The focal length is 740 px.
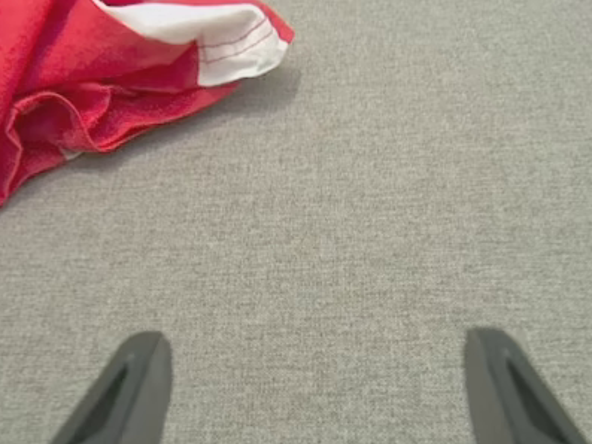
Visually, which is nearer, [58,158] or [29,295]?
[29,295]

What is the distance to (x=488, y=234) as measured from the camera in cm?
24.3

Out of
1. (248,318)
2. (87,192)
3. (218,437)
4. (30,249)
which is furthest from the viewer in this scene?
(87,192)

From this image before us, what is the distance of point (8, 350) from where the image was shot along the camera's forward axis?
226 mm

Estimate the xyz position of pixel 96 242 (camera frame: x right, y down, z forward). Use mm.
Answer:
(-70, 7, 258)

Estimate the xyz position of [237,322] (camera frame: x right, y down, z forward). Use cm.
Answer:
(-1.8, 3.1, 22.5)

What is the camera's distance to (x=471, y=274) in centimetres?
23.1

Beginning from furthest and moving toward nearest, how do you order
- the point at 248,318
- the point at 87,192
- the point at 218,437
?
the point at 87,192, the point at 248,318, the point at 218,437

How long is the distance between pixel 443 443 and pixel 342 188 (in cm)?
10.5

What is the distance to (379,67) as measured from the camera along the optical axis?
0.327m

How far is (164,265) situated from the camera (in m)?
0.246

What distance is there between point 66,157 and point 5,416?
11.6cm

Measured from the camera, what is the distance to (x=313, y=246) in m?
0.246

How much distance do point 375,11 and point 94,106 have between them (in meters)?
0.160

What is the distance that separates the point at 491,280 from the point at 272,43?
13.1cm

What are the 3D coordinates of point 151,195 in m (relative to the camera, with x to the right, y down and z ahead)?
(-0.053, -0.009, 0.273)

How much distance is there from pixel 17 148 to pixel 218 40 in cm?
8.5

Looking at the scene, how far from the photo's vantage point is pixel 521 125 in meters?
0.286

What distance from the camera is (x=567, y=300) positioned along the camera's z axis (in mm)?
221

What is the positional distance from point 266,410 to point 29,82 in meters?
0.154

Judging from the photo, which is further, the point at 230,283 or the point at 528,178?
the point at 528,178

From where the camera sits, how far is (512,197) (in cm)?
25.6
